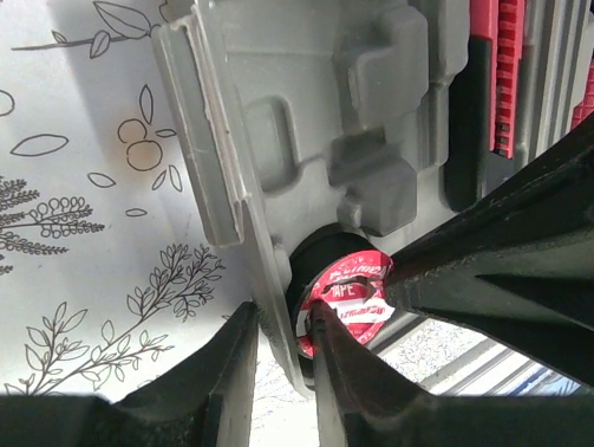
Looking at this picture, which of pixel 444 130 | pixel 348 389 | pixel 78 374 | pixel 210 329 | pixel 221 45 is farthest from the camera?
pixel 444 130

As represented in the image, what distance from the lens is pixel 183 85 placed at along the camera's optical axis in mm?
101

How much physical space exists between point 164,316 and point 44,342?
0.03 metres

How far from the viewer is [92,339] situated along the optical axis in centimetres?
12.2

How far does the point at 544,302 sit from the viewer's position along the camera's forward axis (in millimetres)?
123

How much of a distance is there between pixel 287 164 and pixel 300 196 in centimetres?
1.1

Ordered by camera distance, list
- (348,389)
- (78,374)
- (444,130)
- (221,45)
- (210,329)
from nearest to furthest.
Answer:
(348,389)
(221,45)
(78,374)
(210,329)
(444,130)

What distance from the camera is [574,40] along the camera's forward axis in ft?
0.55

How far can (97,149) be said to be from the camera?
0.352ft

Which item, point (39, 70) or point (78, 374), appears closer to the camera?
point (39, 70)

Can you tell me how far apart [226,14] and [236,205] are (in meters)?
0.04

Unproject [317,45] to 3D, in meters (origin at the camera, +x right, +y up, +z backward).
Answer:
(0.005, 0.047, -0.124)

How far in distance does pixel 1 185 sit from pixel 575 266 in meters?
0.13

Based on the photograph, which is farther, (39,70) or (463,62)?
(463,62)

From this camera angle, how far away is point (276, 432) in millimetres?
181

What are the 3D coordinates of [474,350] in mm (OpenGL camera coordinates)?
(101, -73, -258)

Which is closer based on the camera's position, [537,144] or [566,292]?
[566,292]

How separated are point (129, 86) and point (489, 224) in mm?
97

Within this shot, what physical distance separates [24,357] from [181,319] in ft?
0.14

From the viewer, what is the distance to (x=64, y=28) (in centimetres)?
9.6

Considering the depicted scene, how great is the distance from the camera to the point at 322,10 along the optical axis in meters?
0.12

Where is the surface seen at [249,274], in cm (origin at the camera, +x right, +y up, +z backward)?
(-1.5, -1.6, -14.3)

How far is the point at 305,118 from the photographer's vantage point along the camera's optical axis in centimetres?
13.0
